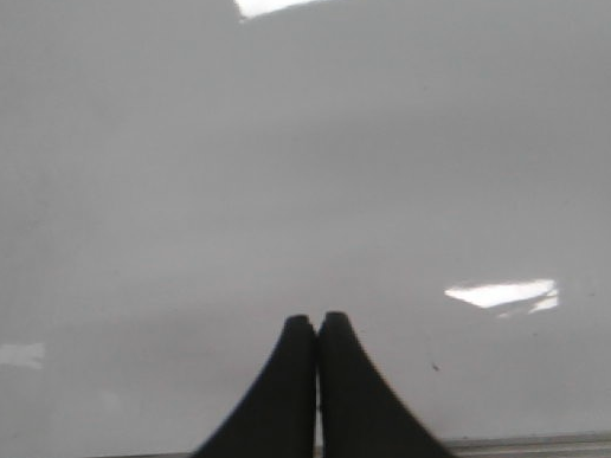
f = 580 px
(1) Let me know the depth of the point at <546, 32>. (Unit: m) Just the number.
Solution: 0.202
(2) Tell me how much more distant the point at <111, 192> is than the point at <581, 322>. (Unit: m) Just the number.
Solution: 0.030
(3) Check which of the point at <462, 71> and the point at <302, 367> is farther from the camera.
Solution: point at <462, 71>
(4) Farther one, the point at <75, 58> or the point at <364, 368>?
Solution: point at <75, 58>
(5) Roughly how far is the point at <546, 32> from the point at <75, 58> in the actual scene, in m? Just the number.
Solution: 0.180
